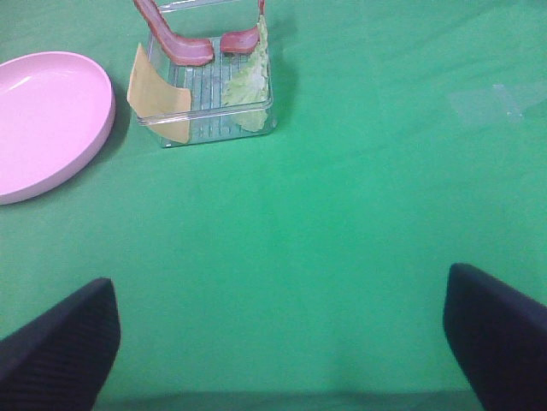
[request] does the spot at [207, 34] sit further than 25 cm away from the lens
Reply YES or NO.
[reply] YES
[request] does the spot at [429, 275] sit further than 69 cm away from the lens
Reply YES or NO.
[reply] NO
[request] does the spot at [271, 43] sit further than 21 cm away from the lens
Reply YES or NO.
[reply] YES
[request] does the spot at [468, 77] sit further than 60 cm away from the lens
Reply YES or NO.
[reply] NO
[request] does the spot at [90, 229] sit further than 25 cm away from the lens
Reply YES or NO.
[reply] YES
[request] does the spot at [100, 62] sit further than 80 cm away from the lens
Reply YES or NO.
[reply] NO
